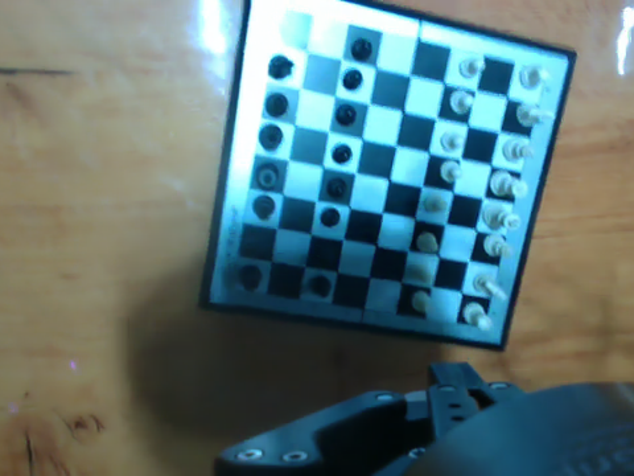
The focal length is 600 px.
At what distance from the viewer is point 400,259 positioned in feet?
1.341

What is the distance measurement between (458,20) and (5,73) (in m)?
0.287

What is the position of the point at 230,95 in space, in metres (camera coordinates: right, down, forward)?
(-0.055, -0.091, 0.389)

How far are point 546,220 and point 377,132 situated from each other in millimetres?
146

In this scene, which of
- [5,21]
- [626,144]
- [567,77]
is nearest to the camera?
[5,21]

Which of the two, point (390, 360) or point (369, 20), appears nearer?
point (369, 20)

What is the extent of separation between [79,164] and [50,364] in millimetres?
136

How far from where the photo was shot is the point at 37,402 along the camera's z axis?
416mm

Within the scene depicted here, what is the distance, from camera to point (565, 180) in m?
0.427

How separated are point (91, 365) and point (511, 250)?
0.301m

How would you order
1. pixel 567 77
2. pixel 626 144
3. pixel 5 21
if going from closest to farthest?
pixel 5 21, pixel 567 77, pixel 626 144

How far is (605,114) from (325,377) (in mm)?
277

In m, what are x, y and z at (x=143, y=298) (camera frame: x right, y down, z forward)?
(-0.117, 0.041, 0.411)

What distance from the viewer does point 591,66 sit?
1.353 ft

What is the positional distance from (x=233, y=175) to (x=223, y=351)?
125mm

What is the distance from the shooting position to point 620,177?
431 millimetres

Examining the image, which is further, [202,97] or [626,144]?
[626,144]

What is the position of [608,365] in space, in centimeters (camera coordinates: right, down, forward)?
(22.9, 10.0, 46.0)

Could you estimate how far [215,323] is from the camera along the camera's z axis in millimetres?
419

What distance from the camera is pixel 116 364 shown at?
0.418 meters

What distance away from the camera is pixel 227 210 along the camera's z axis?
393 mm

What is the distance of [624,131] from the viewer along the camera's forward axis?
42.5 centimetres
